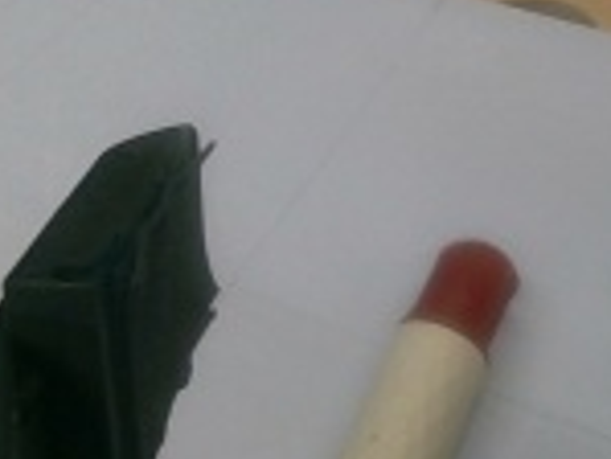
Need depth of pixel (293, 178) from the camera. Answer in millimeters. 272
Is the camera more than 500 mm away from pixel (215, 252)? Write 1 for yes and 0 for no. 0
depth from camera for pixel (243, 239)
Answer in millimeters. 258
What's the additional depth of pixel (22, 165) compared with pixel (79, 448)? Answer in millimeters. 208
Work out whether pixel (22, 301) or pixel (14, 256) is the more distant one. pixel (14, 256)
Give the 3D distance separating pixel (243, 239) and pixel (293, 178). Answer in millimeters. 27
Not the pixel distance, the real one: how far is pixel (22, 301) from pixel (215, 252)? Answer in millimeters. 183
